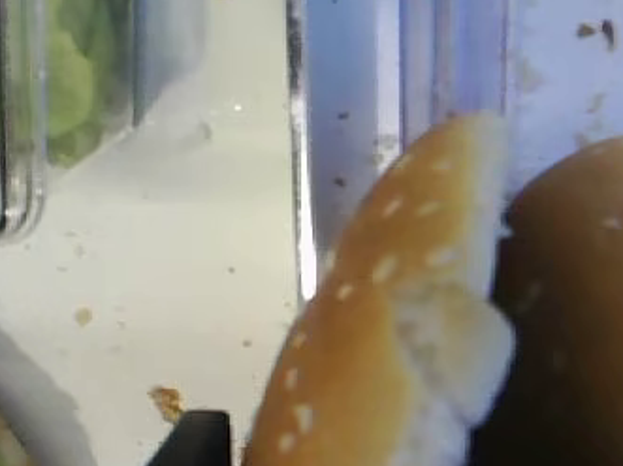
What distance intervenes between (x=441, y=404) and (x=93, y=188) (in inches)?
5.37

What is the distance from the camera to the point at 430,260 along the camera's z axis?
3.28 inches

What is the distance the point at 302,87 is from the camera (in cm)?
16.2

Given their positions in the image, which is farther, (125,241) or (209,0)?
(125,241)

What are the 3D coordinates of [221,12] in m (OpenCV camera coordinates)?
(-0.017, -0.043, 0.178)

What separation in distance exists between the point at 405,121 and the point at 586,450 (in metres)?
0.088

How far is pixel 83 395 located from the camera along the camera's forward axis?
21.7cm

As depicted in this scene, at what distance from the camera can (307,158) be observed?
0.169 m

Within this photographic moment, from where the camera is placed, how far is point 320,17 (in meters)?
0.174

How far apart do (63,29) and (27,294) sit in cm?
7.8

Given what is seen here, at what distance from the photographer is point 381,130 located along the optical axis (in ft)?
0.582

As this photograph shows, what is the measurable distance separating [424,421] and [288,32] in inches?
4.10

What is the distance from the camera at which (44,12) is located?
0.141 metres

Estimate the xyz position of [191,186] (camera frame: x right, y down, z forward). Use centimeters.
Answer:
(-2.5, -1.0, 19.2)

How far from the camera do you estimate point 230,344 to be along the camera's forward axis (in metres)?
0.201

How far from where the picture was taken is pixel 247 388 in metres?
0.203

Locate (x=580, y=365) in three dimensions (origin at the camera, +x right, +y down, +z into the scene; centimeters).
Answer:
(3.0, 1.5, 10.3)

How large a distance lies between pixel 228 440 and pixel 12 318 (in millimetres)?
120

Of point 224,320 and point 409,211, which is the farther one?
point 224,320

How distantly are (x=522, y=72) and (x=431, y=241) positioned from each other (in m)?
0.092

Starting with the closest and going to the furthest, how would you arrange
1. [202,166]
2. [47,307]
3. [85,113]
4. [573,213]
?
[573,213] < [85,113] < [202,166] < [47,307]

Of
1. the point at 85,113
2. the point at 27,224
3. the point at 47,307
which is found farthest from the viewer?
the point at 47,307
